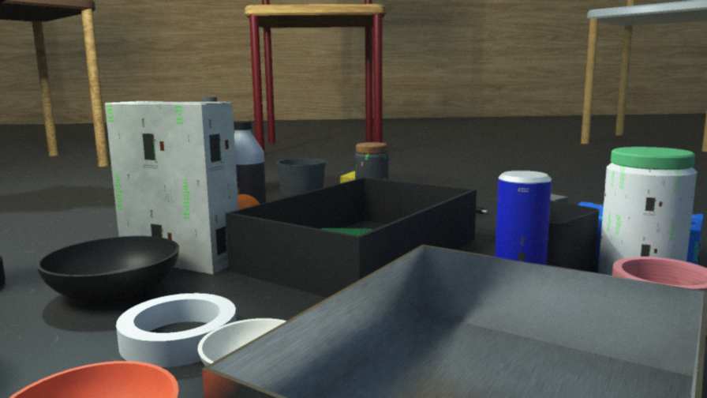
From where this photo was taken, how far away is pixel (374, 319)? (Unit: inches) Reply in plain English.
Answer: 18.6 in from the camera.
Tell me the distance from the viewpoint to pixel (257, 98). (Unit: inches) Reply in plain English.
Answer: Depth: 68.0 in.
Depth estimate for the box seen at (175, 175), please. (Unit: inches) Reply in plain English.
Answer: It's about 26.6 in away.
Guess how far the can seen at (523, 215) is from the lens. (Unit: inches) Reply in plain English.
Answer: 22.1 in, roughly.
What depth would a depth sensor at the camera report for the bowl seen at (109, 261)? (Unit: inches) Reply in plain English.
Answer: It's roughly 26.7 in from the lens.
